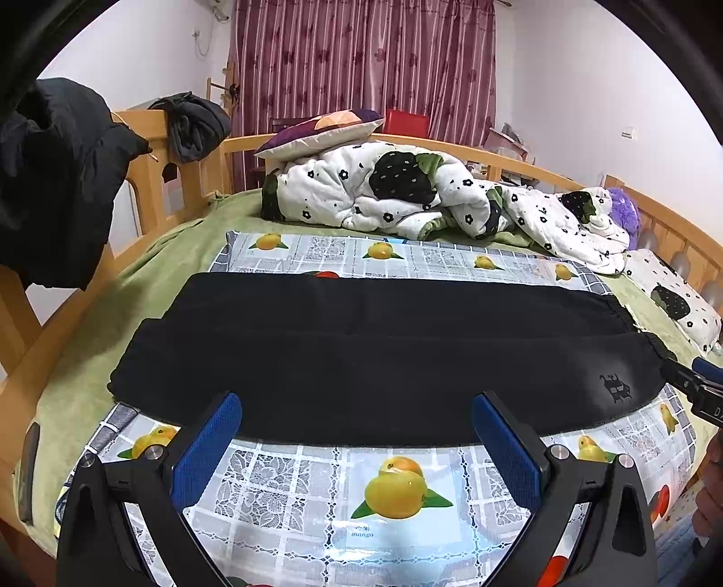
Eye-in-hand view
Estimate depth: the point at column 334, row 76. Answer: Approx. 1660 mm
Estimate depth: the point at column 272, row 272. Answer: Approx. 476 mm
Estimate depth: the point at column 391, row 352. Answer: Approx. 324 mm
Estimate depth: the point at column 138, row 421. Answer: Approx. 225 mm
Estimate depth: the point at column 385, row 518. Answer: Approx. 185 mm
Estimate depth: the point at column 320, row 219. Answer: Approx. 703 mm
